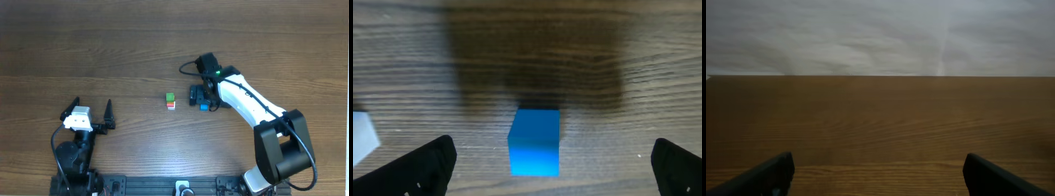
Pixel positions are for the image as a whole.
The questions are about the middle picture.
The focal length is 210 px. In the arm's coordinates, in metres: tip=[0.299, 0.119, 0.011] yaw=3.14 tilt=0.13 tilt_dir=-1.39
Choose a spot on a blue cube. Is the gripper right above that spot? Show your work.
Blue cube: pixel (535, 142)
Going straight down, the gripper lands at: (553, 146)
Error right in the image ≈ -0.009 m
Error up in the image ≈ 0.002 m
Image right, in the arm's axes = (cos(yaw), sin(yaw)) = (cos(3.14), sin(3.14)) = (-1.000, 0.002)
Image up, in the arm's axes = (-sin(yaw), cos(yaw)) = (-0.002, -1.000)
Move = error right × image right + error up × image up = -0.009 × (-1.000, 0.002) + 0.002 × (-0.002, -1.000) = (0.009, -0.002) m
Goal = tip + move = (0.299, 0.119) + (0.009, -0.002) = (0.308, 0.117) m
Length of the move = √(0.009² + (-0.002)²) = 0.009 m
Lined up (within 0.02 m)? 0.009 < 0.02, so yes
